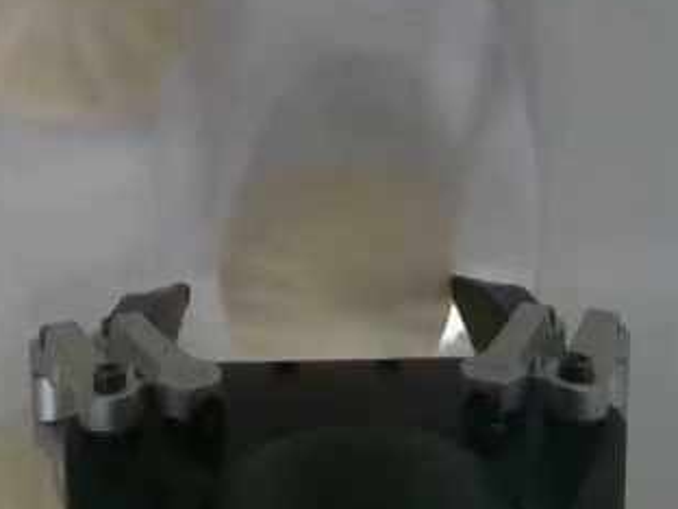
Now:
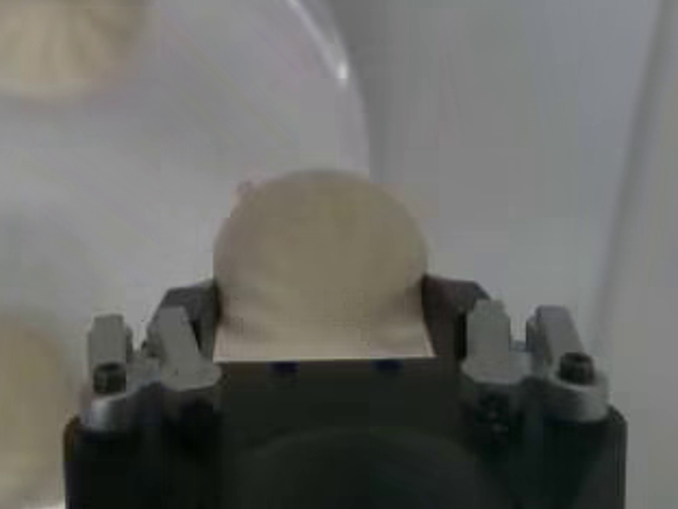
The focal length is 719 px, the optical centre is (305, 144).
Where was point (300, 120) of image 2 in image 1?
[435, 104]
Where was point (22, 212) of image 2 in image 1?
[78, 276]
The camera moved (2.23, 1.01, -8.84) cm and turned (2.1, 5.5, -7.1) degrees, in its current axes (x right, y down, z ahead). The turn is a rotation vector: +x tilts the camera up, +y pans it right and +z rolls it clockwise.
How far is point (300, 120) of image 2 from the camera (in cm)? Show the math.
In image 1: (435, 104)
Lens distortion: small
Corrected for the turn = (435, 104) rotated by (-2.1, -5.5, 7.1) degrees = (367, 143)
Parallax in x = 367 - 300 = 67 px
Pixels from centre = 367 - 305 = 62 px
Depth = (focal length · move right - pixels from centre · move ahead) / parallax = (719 · 2.23 - 62 · (-8.84)) / 67 = (1603.37 - (-548.08)) / 67 = 2151.45 / 67 = 32.1 cm
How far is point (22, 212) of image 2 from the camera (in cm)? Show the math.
In image 1: (78, 276)
Lens distortion: small
Corrected for the turn = (78, 276) rotated by (-2.1, -5.5, 7.1) degrees = (-19, 274)
Parallax in y = 274 - 212 = 62 px
Pixels from centre = 274 - 144 = 130 px
Depth = (focal length · move down - pixels from centre · move ahead) / parallax = (719 · 1.01 - 130 · (-8.84)) / 62 = (726.19 - (-1149.2)) / 62 = 1875.39 / 62 = 30.2 cm
